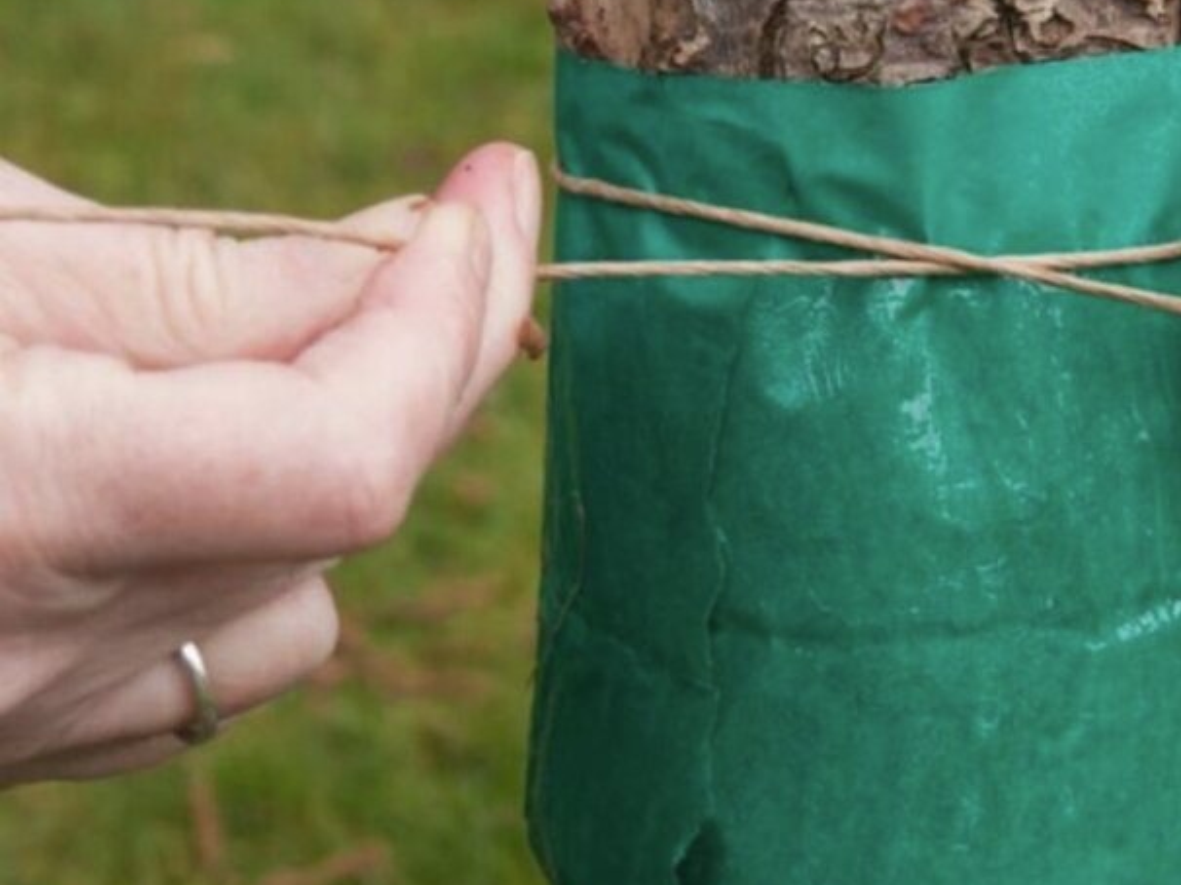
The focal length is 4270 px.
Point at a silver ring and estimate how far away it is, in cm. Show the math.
Position in the image: (199, 696)
Edge pixels: (191, 644), (201, 745)
Size in pixels = sqrt((201 - 191)**2 + (745 - 644)**2) = 101 px
Actual size ~ 1.4 cm
Depth = focal length * actual size / size in pixels = 4270 * 1.4 / 101 = 59.2 cm
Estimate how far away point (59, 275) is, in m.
0.563
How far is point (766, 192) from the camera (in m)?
0.613
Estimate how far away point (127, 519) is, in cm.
53.2
